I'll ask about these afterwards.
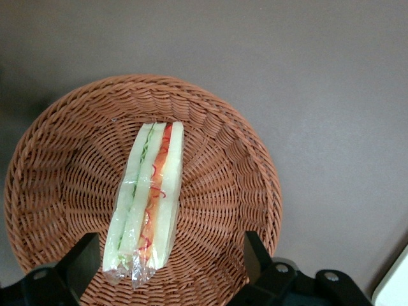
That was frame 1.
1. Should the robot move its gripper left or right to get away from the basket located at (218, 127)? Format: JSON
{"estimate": "left"}
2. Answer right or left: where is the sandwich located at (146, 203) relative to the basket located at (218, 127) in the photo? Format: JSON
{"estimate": "left"}
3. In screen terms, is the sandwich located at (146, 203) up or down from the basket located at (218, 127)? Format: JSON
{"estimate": "down"}
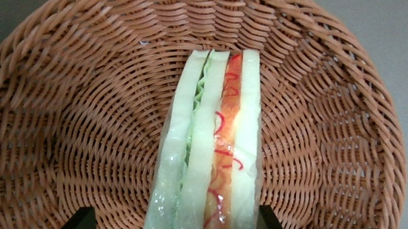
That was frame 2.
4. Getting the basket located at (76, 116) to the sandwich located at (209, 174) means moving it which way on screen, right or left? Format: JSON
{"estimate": "right"}
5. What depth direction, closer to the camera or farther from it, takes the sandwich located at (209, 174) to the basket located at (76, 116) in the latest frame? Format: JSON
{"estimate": "farther"}
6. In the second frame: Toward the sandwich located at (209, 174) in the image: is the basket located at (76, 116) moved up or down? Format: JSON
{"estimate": "down"}
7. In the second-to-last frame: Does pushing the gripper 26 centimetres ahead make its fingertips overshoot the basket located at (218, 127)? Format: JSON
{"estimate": true}
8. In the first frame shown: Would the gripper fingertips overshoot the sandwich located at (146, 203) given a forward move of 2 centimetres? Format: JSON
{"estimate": false}
